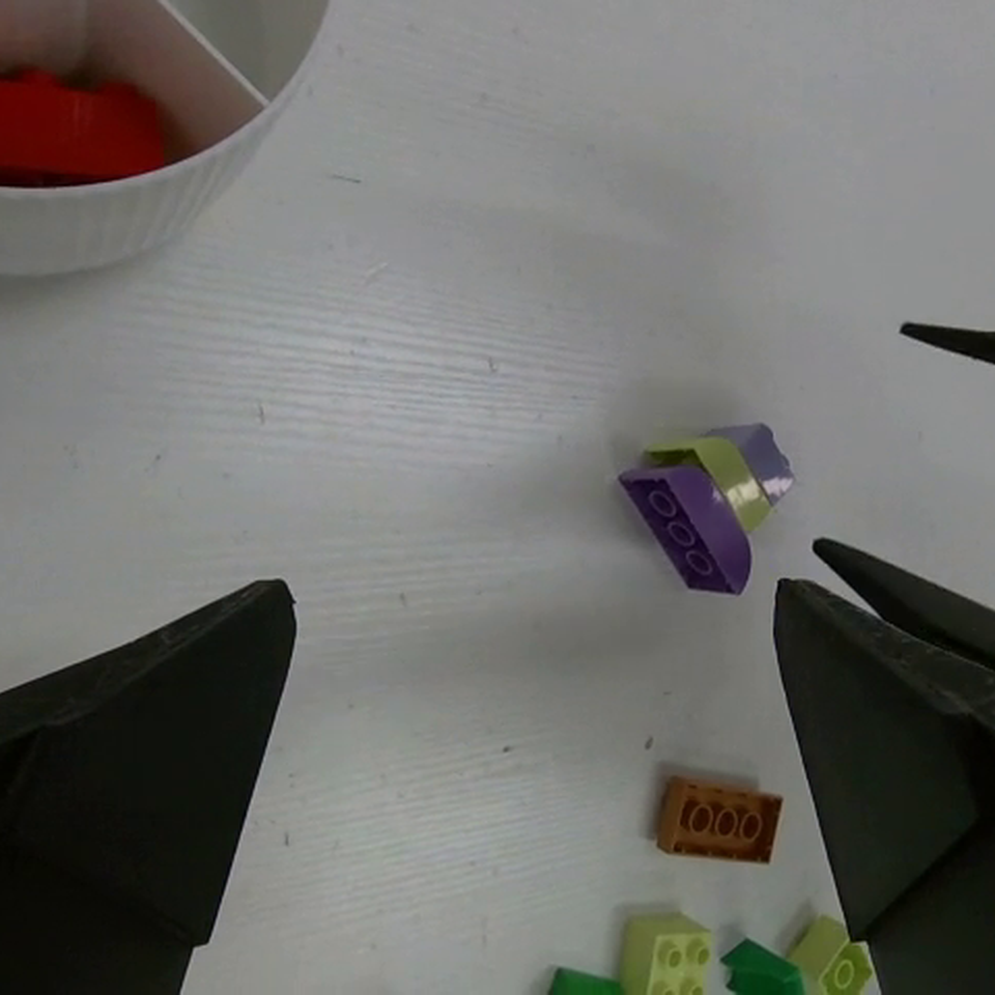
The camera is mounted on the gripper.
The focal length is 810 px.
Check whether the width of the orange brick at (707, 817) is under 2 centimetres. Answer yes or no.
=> no
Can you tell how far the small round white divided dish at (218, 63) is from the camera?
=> It's about 17.2 centimetres away.
